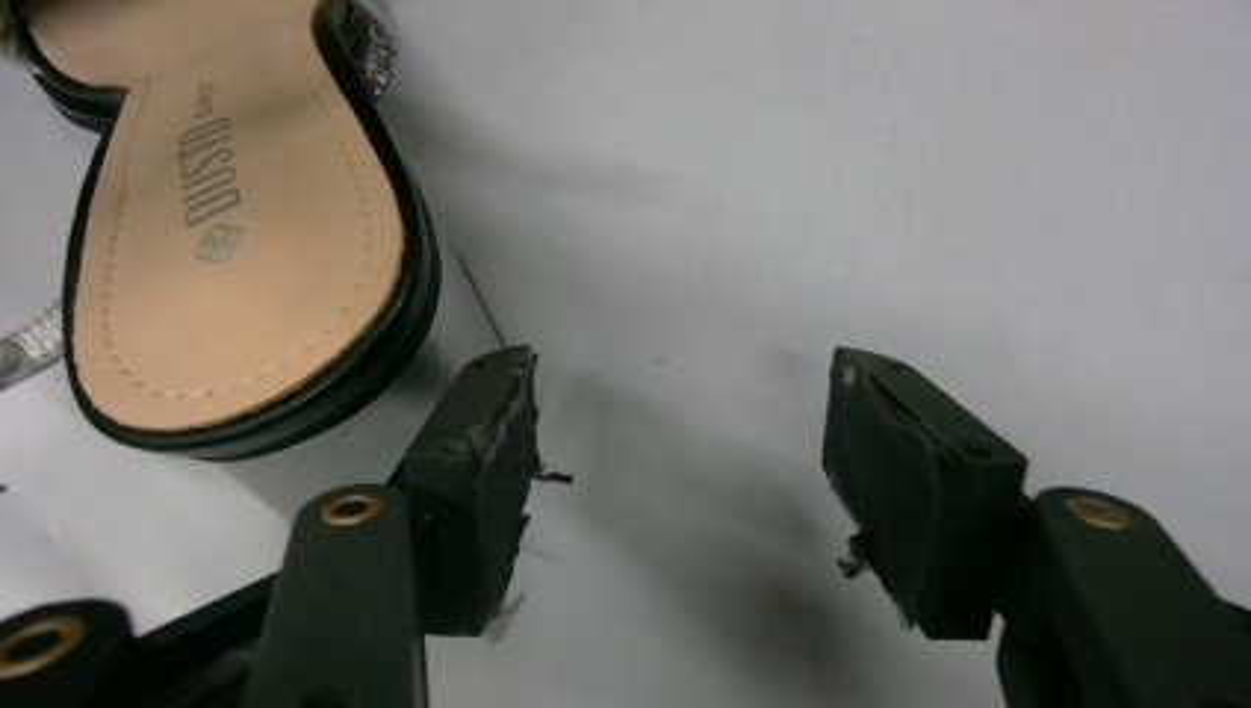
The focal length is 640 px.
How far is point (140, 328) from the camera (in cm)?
8.8
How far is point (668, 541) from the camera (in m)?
0.12
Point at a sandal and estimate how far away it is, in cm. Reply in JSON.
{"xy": [249, 296], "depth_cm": 8.8}
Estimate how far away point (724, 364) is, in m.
0.14
